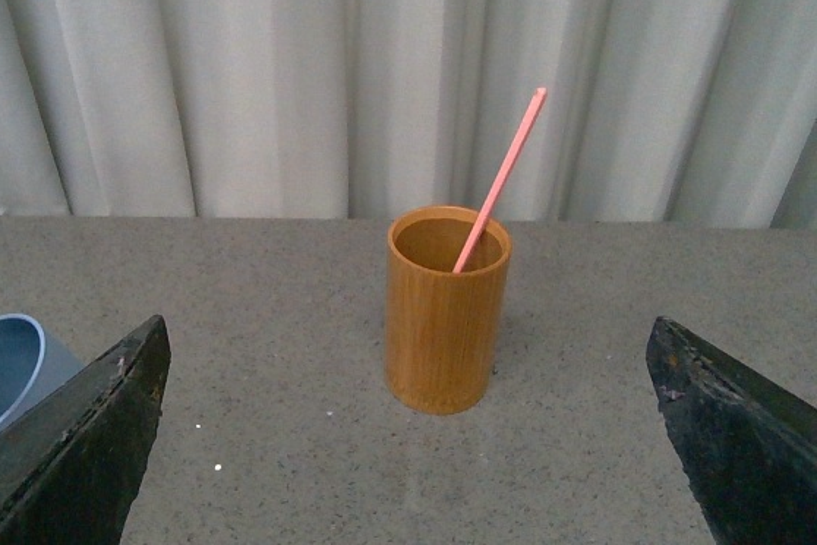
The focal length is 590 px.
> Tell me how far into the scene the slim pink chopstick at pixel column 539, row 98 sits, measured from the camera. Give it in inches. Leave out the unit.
15.3
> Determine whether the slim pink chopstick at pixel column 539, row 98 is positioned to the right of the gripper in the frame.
yes
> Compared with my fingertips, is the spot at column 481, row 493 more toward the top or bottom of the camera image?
bottom
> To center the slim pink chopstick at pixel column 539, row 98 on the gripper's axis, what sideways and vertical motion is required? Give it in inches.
right 4.7 and down 2.6
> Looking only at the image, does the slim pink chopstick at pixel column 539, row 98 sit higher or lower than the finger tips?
higher
